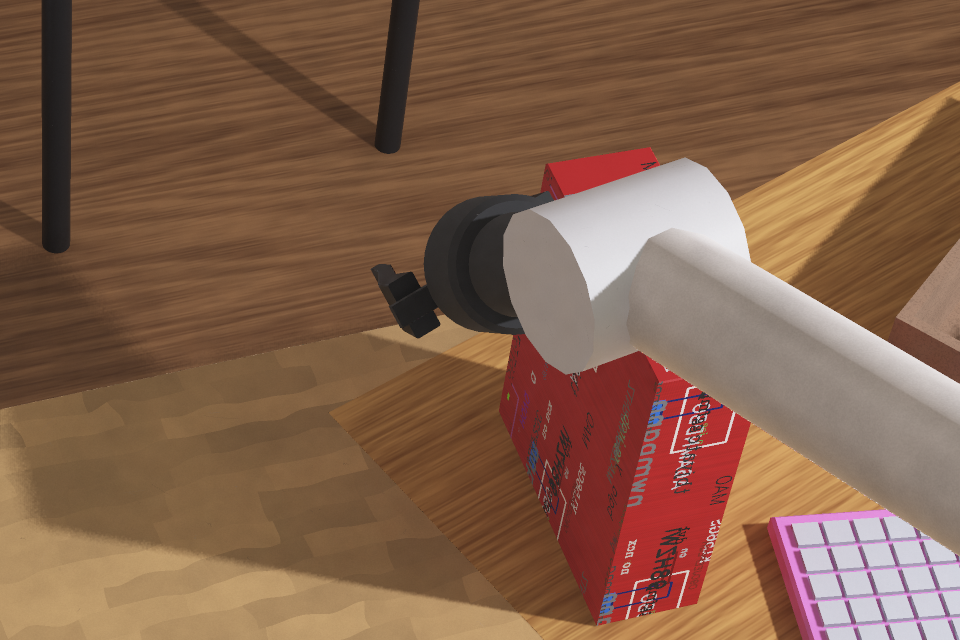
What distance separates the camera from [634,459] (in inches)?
54.70

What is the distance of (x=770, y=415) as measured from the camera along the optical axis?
0.938m

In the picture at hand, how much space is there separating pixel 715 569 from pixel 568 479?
10.9 cm

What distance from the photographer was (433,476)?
61.11 inches

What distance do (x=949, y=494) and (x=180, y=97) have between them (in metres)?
2.015

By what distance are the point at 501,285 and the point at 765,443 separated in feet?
1.755

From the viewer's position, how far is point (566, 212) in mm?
991

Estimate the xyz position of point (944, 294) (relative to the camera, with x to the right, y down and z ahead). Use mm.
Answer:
(290, -16, 1640)

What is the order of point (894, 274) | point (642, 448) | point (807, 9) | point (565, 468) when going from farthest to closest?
1. point (807, 9)
2. point (894, 274)
3. point (565, 468)
4. point (642, 448)

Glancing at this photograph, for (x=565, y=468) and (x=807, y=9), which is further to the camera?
(x=807, y=9)

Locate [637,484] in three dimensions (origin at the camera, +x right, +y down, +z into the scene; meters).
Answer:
(0.084, 0.088, 1.400)

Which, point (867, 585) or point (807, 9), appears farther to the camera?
point (807, 9)

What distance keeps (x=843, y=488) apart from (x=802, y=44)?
58.32 inches

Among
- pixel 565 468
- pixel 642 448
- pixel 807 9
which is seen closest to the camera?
pixel 642 448

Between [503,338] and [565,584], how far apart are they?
0.192 meters

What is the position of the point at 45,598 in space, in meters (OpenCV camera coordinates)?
(-0.242, 0.155, 1.459)

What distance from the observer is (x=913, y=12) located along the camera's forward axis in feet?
10.043

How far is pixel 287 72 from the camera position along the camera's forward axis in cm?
286.1

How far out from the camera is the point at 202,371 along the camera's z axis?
158.7 cm

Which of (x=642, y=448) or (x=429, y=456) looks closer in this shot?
(x=642, y=448)

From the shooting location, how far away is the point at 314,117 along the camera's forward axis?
9.243 ft

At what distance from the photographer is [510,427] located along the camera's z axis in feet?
5.171

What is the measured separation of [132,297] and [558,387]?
119.2cm
